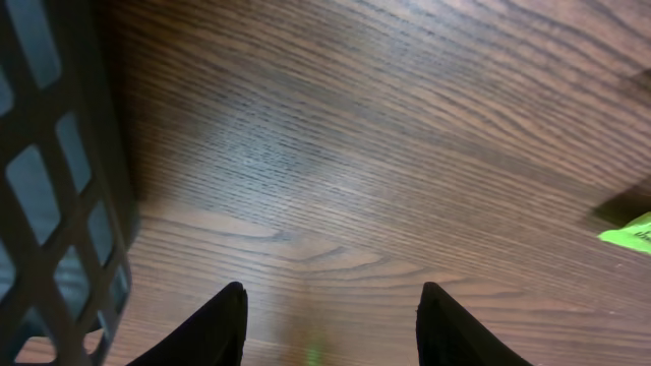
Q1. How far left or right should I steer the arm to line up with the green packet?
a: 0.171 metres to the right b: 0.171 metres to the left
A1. a

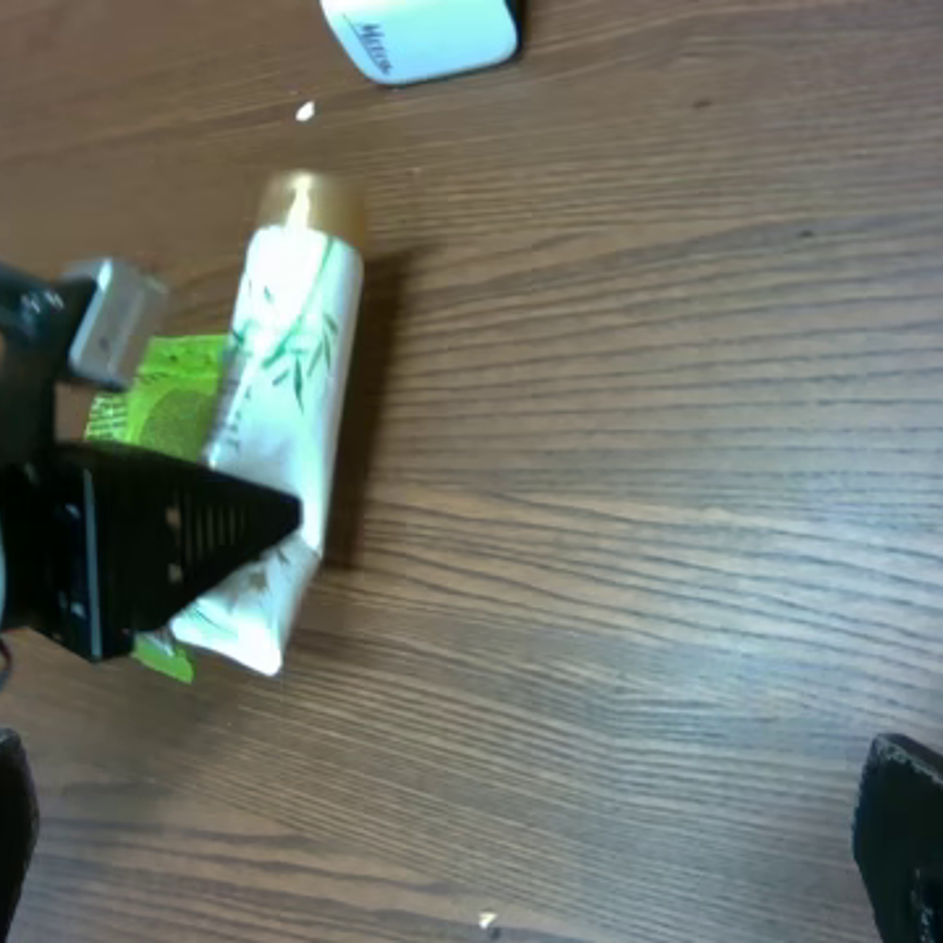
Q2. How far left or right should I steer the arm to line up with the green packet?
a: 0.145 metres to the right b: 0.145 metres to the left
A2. b

